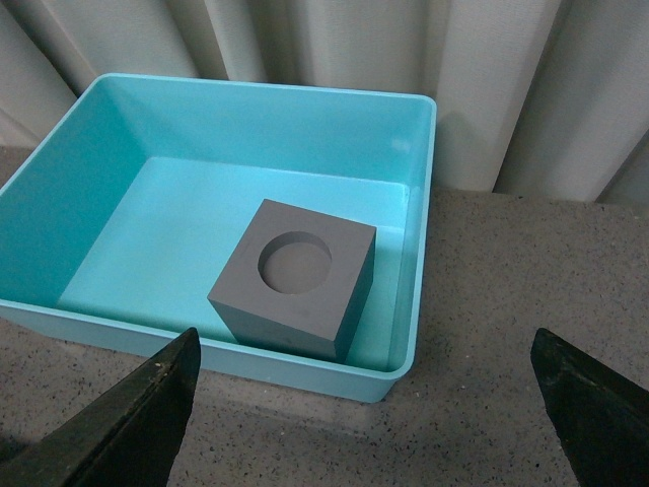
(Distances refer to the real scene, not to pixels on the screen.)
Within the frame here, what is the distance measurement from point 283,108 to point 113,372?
27.1 cm

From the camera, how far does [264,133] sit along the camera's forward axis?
40.3cm

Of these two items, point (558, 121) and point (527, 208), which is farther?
point (527, 208)

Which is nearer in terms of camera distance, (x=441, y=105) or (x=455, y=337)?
(x=455, y=337)

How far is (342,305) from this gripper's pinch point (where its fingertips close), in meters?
0.154

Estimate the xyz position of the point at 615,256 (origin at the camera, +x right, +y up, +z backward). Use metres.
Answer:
(0.258, -0.007, -0.356)

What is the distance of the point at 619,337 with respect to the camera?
1.032ft

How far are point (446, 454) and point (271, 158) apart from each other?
1.035 feet

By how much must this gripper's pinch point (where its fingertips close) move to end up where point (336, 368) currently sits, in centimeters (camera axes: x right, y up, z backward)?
(-0.2, -4.1, -11.3)

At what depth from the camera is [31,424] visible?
306 millimetres

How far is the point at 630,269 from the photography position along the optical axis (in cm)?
34.8

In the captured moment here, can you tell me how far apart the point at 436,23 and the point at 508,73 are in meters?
0.082

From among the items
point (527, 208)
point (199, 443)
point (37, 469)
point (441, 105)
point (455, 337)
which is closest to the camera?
point (37, 469)

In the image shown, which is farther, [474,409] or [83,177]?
[83,177]

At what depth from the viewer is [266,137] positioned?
0.406 m

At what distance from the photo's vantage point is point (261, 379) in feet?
0.990

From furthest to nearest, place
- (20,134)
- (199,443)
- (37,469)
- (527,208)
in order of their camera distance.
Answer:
(20,134), (527,208), (199,443), (37,469)

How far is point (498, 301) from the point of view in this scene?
1.110 ft

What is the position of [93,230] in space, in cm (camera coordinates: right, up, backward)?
(-22.8, 1.7, -39.6)

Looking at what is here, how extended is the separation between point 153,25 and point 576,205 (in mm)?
421

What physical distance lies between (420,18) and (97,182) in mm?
333

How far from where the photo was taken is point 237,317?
0.269 m

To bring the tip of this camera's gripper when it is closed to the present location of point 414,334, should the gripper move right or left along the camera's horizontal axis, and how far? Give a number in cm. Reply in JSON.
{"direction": "right", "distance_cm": 4.0}

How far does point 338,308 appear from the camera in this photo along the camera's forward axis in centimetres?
25.2

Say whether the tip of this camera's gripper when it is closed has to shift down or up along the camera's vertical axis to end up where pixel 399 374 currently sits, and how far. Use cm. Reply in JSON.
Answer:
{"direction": "down", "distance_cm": 4.3}

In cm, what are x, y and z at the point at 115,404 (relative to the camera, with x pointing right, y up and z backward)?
(-3.7, -2.8, -7.1)

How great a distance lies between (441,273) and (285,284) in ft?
0.503
